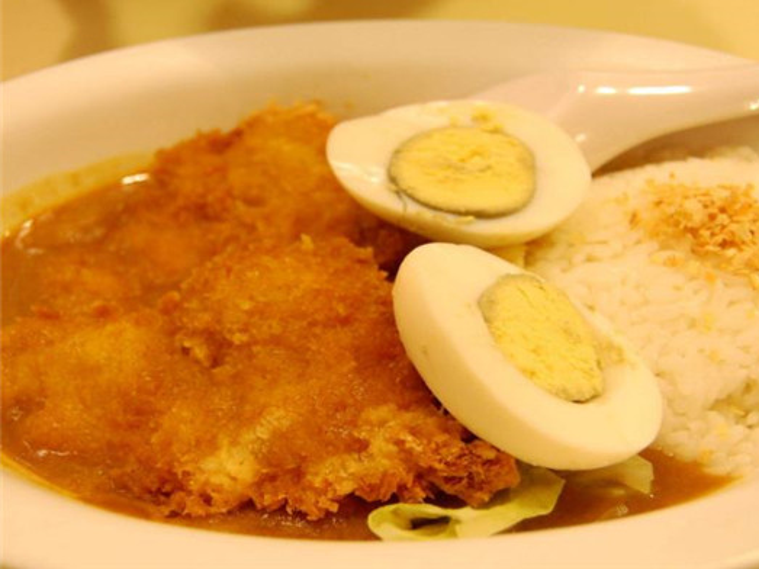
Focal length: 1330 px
From the camera's viewpoint, the closer of the halved boiled egg near [524, 359] and the egg yolk near [465, 170] is the halved boiled egg.
Going straight from the egg yolk near [465, 170] to the halved boiled egg near [524, 359] covers 5.8cm.
Of the two, the second halved egg near [460, 170] and the spot at [102, 12], the farther is the spot at [102, 12].
Measured from the camera, the spot at [16, 378] is 25.9cm away.
